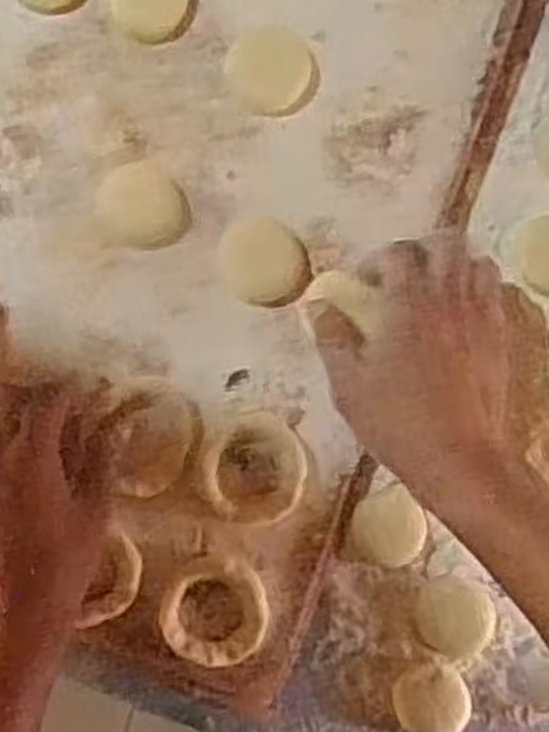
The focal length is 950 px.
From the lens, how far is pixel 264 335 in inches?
23.47

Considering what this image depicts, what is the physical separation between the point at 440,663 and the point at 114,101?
40.5 centimetres

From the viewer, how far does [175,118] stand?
60.7cm

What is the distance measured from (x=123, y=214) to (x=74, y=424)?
0.448 ft

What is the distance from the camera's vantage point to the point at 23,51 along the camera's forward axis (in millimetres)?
607

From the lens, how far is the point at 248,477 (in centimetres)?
57.8

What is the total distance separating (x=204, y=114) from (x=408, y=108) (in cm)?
12.9

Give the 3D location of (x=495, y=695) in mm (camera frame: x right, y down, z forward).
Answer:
(134, 202, 588)

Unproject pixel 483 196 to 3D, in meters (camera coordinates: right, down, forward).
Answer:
(0.131, -0.107, 0.632)

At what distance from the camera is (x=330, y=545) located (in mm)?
586

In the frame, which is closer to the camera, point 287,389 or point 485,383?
point 485,383

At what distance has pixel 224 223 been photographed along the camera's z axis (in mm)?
601

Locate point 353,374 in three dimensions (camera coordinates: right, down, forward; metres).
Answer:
(0.044, 0.005, 0.546)

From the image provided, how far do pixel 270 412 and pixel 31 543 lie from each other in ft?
0.553

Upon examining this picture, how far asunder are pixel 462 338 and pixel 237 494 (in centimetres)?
16.0

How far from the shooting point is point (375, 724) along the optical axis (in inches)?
22.81

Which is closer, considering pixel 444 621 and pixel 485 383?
pixel 485 383

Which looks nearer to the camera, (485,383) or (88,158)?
(485,383)

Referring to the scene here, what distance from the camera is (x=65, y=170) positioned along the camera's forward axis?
1.965 feet

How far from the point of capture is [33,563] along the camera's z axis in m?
0.493

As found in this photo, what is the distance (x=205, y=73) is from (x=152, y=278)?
135mm
